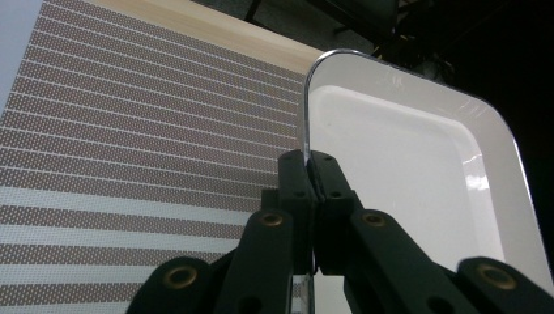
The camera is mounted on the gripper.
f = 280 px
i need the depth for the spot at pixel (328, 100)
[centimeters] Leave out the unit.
19.6
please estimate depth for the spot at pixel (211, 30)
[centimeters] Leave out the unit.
28.4
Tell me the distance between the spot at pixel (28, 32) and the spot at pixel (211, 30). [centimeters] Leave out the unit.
14.4
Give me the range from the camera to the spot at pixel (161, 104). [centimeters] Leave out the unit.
23.2
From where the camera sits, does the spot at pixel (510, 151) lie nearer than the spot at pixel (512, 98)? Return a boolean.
True
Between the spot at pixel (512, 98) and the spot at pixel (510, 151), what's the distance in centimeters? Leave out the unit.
140.6
